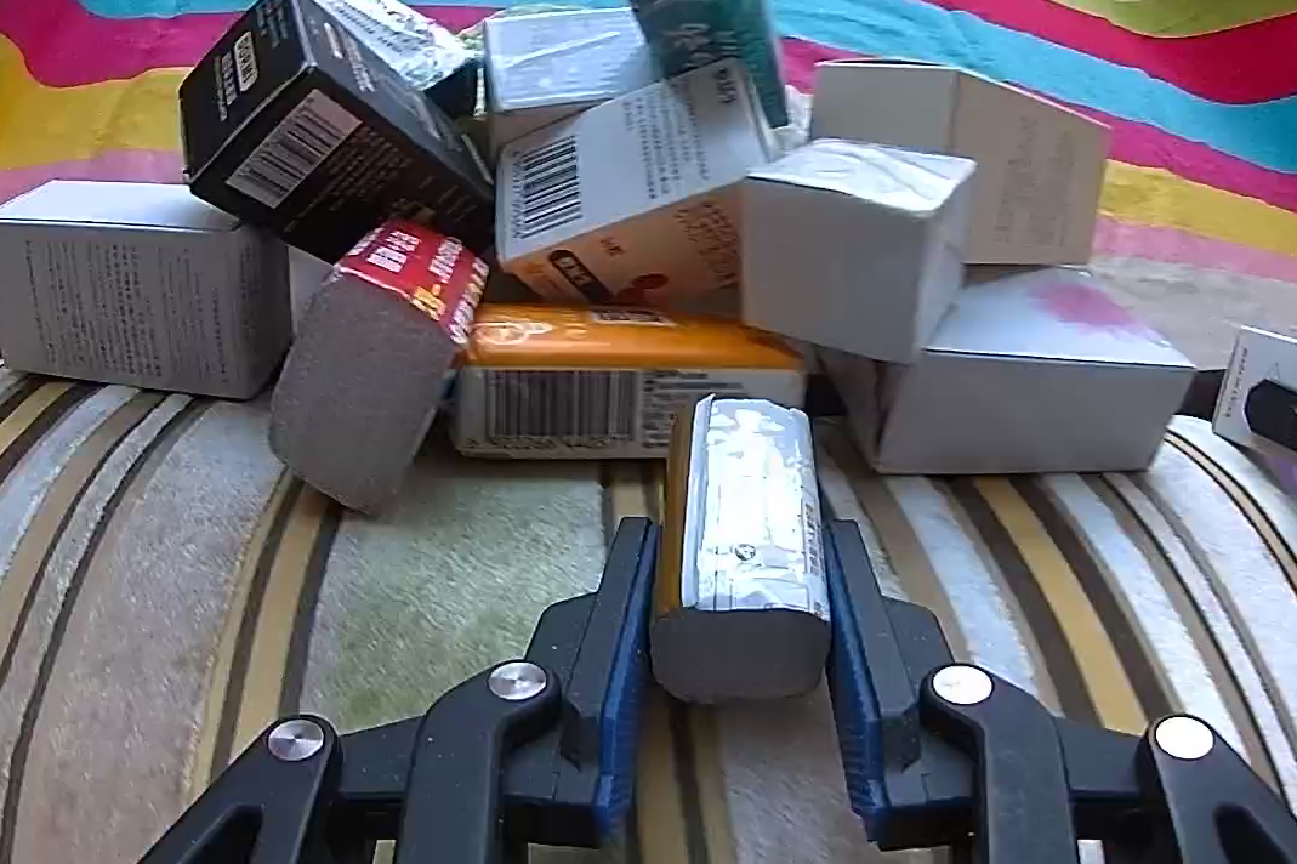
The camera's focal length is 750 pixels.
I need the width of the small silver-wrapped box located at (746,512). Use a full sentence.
The physical width of the small silver-wrapped box located at (746,512) comes out to 2.3 centimeters.
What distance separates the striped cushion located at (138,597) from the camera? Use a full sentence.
The distance from the camera to the striped cushion located at (138,597) comes out to 9.3 centimeters.
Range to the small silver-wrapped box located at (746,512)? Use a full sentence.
Seen from the camera, the small silver-wrapped box located at (746,512) lies at a depth of 10.7 centimeters.
